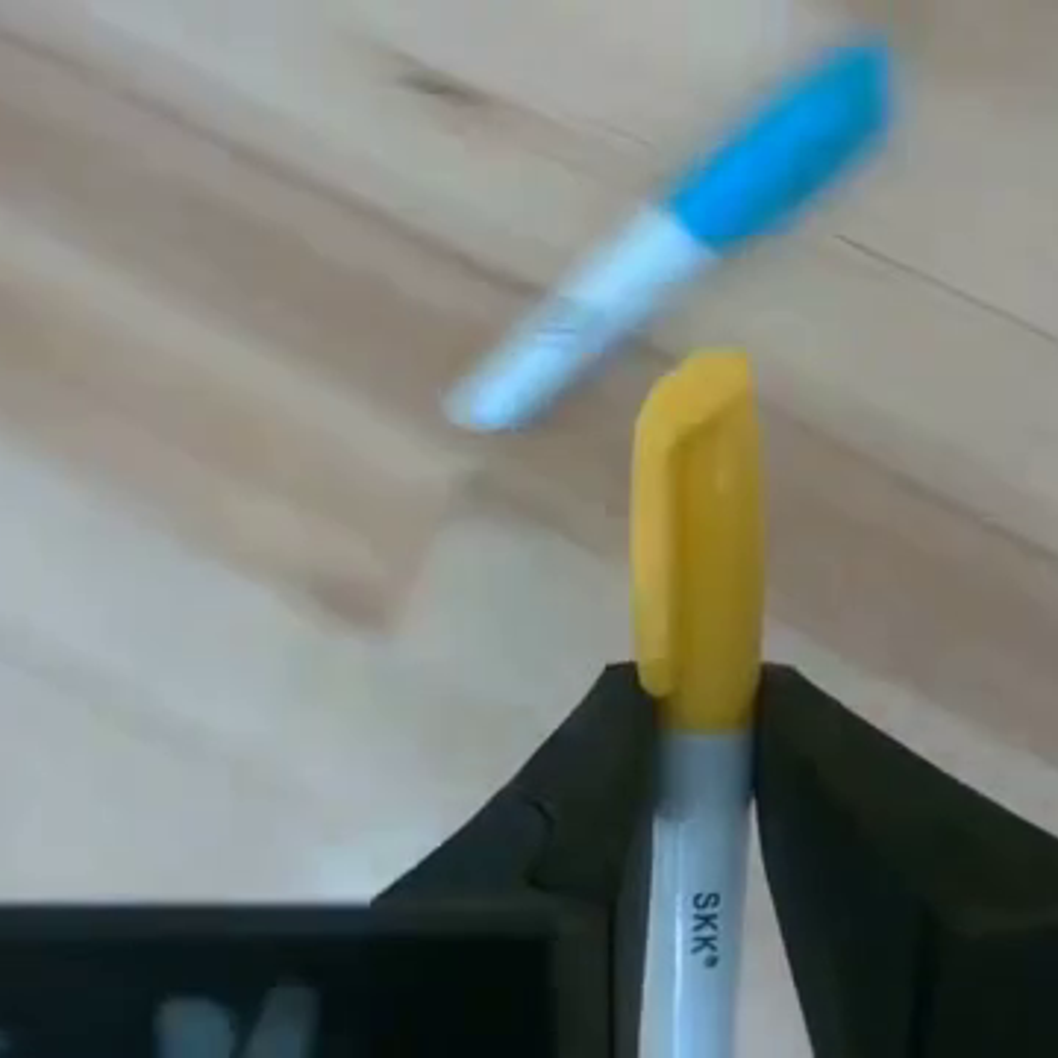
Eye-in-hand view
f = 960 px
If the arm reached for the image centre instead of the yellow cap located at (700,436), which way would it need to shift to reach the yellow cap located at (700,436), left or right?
right
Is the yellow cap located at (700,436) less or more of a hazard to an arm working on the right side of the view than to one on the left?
more
